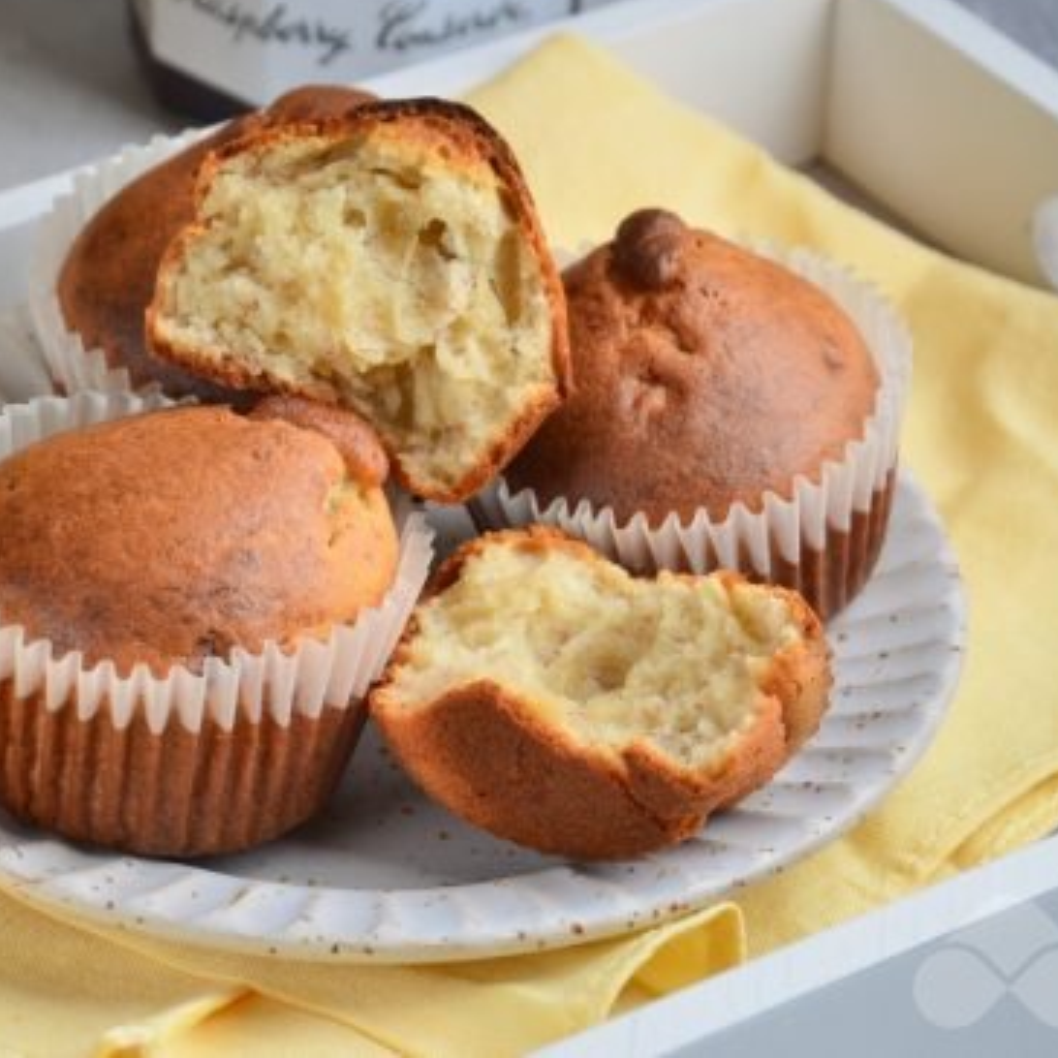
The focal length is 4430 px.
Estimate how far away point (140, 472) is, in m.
0.620
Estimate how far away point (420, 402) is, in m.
0.646
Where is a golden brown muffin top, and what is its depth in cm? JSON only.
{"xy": [178, 536], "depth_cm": 61.2}
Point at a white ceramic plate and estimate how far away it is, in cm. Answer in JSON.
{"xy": [370, 824], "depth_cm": 64.0}
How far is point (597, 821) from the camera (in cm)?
60.8
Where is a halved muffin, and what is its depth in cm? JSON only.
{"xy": [600, 696], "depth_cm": 62.1}
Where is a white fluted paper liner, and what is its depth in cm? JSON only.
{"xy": [143, 690], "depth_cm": 60.7}
